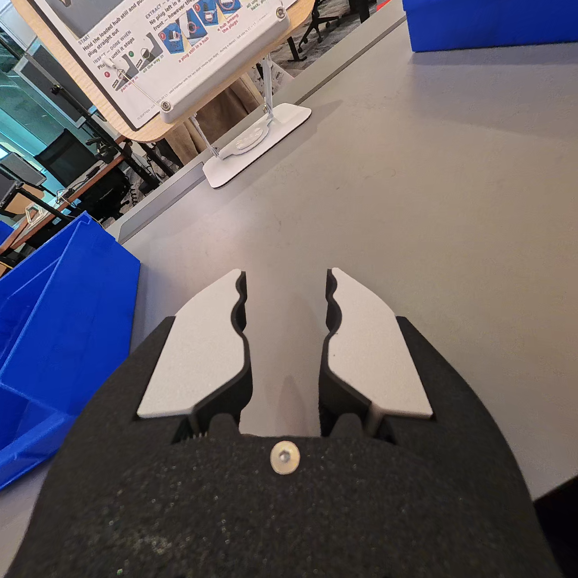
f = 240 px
Query: Which is the more distant of the instruction sheet at column 175, row 53 and the bare grey table at column 391, row 203?
Result: instruction sheet
Query: From where the camera sits, does point column 12, row 144 lie nearer than point column 337, row 54? True or false?
Result: false
Query: point column 229, row 387 vs point column 575, row 124, which is further away
Result: point column 575, row 124
